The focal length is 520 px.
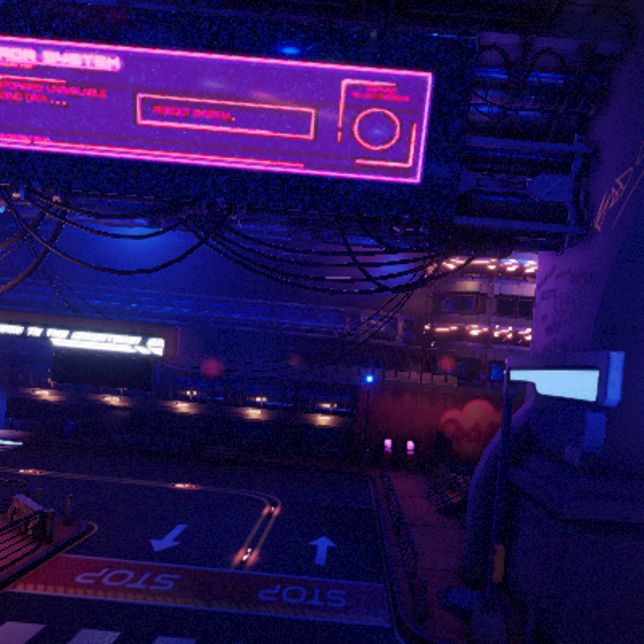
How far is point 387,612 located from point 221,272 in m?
45.5

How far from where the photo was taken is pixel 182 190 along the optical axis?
14334 mm

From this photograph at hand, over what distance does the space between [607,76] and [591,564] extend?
498 inches

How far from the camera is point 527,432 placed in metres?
15.9

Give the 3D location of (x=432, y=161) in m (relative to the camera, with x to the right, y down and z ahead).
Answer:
(2.88, -4.09, 13.63)

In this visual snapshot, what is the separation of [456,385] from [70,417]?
1091 inches

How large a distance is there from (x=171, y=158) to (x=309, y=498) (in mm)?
17749

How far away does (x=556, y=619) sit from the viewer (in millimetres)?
11970

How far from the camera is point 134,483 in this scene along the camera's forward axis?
25.8m

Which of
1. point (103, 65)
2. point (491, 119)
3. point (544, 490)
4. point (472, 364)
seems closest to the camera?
point (544, 490)

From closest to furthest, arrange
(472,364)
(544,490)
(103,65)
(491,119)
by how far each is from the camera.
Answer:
(544,490)
(103,65)
(491,119)
(472,364)

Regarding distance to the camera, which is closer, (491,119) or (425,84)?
(425,84)

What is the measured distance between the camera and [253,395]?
120 feet

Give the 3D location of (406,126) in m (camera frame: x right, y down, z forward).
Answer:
(2.18, -4.91, 13.50)

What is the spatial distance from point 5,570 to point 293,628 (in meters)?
8.47

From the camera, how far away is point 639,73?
12.2 meters

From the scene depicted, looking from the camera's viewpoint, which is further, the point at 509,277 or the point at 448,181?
the point at 509,277

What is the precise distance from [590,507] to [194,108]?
14012 millimetres

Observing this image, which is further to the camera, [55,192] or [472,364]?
[472,364]

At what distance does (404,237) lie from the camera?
1600 centimetres

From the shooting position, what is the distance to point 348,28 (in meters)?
13.2

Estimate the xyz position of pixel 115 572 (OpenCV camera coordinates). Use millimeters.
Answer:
(-6239, 7616, 15287)

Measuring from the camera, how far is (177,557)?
54.8ft
